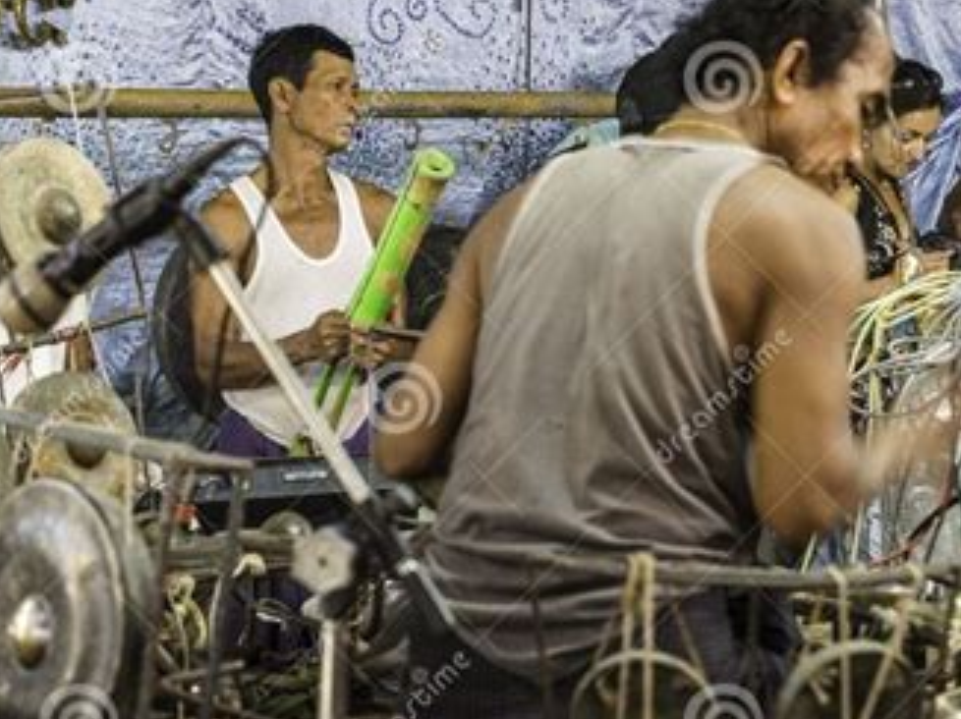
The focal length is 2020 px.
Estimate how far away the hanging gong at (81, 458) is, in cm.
344.3
